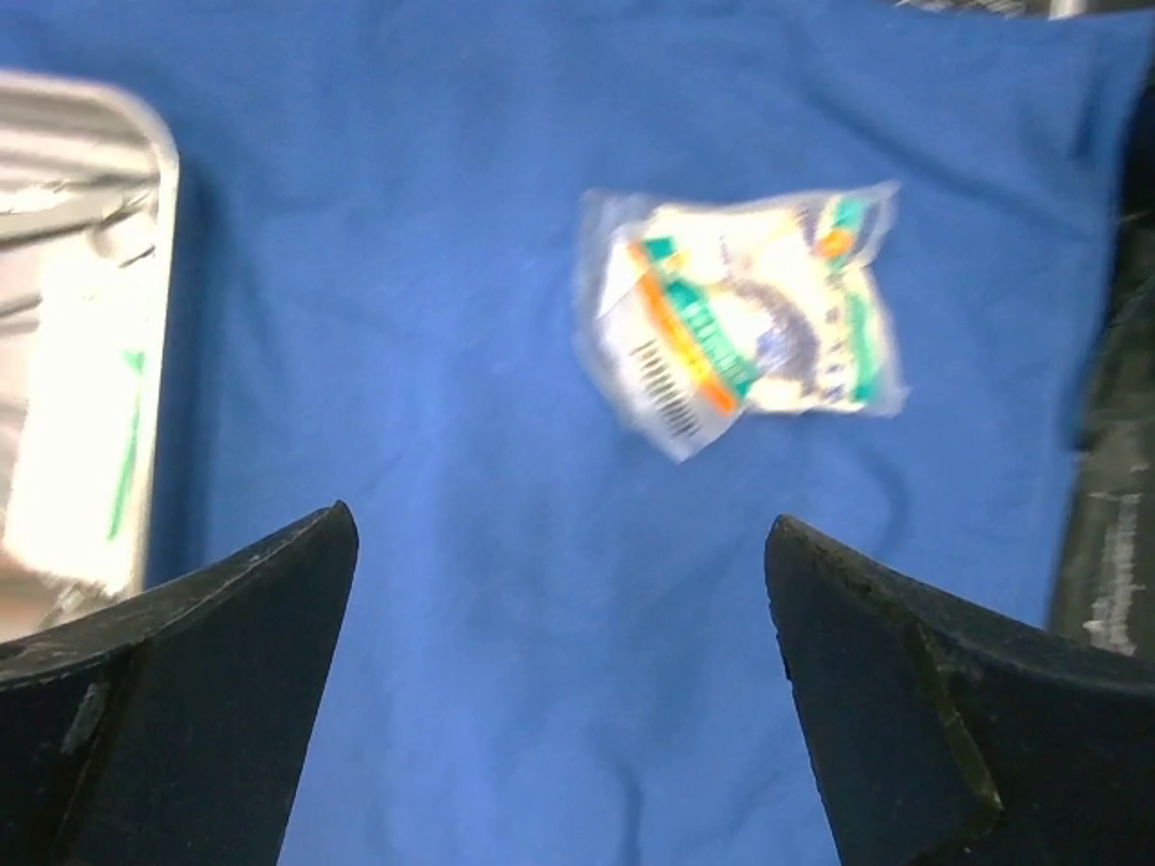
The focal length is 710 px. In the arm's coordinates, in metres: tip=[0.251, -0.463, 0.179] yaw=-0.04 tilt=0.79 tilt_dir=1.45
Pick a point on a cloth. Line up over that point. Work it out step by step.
Cloth: pixel (560, 690)
Going straight down, the gripper lands at: (532, 453)
Offset right in the image ≈ 0.012 m
Offset up in the image ≈ -0.106 m
Image right, in the arm's axes = (cos(yaw), sin(yaw)) = (cos(-0.04), sin(-0.04)) = (0.999, -0.040)
Image up, in the arm's axes = (-sin(yaw), cos(yaw)) = (0.040, 0.999)
Move = offset right × image right + offset up × image up = 0.012 × (0.999, -0.040) + (-0.106) × (0.040, 0.999) = (0.008, -0.106) m
New position = tip + move = (0.251, -0.463) + (0.008, -0.106) = (0.259, -0.569) m
Distance to move = √(0.008² + (-0.106)²) = 0.106 m
Already lined up (within 0.02 m)? 0.106 ≥ 0.02, so no
